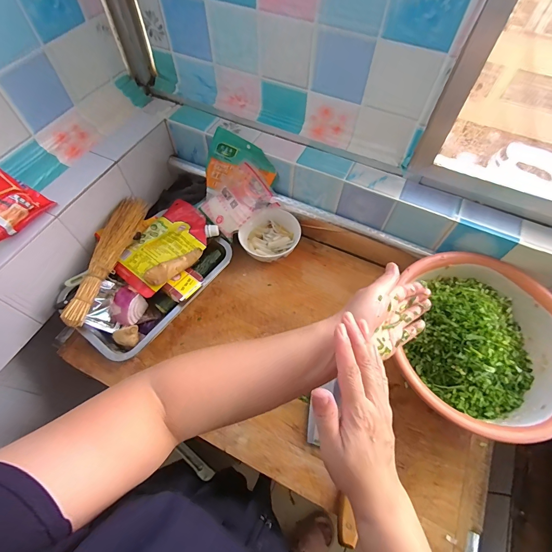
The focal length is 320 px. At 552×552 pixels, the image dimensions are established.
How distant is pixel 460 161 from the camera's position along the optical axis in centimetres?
50.2

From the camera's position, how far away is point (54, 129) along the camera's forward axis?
1.876 feet

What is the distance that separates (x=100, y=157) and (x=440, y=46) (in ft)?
1.910

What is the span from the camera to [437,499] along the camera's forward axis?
47.4 centimetres

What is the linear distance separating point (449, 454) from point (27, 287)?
736 millimetres

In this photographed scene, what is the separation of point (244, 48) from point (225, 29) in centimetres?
4.1

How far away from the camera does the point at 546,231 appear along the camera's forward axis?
20.75 inches

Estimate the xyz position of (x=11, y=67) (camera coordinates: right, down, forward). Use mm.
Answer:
(-408, -321, 486)

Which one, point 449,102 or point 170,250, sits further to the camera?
point 170,250

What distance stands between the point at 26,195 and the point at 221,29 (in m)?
0.426

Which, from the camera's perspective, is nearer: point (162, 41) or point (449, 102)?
point (449, 102)

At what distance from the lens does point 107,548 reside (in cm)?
19.8

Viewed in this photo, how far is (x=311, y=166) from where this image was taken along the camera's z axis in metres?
0.595

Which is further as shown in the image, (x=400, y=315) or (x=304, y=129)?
(x=304, y=129)

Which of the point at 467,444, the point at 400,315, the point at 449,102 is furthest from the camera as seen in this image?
the point at 467,444

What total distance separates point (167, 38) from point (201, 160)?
0.226 metres

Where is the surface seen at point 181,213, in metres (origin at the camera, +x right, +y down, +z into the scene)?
(-0.199, -0.130, 0.660)

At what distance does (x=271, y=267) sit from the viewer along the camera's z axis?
2.182 ft

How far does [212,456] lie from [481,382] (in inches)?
32.93

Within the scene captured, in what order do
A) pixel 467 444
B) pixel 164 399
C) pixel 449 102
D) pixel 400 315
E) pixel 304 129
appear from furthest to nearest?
pixel 304 129 → pixel 467 444 → pixel 449 102 → pixel 400 315 → pixel 164 399

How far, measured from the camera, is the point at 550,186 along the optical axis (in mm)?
500

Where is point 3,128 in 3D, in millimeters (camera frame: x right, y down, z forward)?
(-438, -236, 506)

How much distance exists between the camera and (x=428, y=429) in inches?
20.25
